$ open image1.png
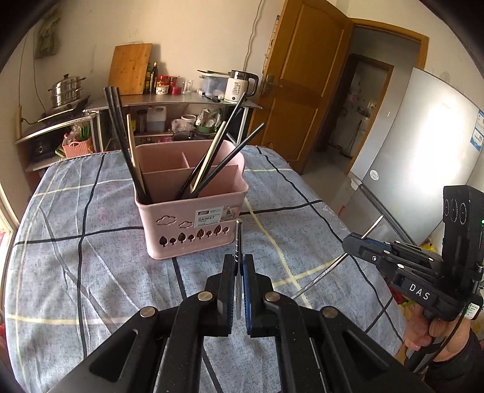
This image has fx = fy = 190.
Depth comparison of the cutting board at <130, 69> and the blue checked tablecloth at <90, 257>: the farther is the cutting board.
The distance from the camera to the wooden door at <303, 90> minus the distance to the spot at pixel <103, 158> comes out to 880 mm.
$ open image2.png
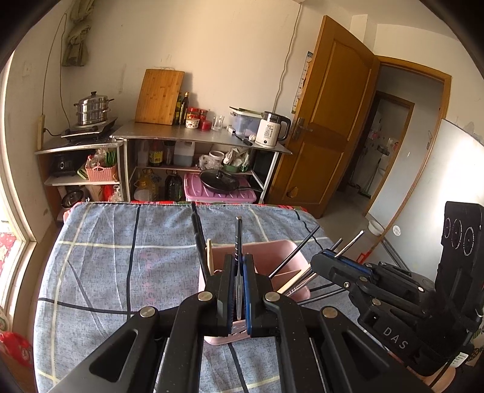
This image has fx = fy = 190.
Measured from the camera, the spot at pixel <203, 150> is 1491 mm away.
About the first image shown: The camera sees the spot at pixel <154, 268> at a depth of 241 mm.
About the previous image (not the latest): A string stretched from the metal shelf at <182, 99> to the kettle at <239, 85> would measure 385 mm.
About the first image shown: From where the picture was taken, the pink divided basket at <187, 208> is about 218 mm away.
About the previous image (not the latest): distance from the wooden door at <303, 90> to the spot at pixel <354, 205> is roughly 1063 mm
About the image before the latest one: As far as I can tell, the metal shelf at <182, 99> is 1009 mm from the camera.
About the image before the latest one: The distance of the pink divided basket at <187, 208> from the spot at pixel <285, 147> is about 1672 mm.
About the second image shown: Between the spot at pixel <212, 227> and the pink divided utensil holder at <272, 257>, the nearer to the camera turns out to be the pink divided utensil holder at <272, 257>.
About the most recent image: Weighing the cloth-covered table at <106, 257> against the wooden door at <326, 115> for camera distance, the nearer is the cloth-covered table.
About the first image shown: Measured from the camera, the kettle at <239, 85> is 1012 mm away.
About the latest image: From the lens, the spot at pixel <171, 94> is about 1106 mm away.
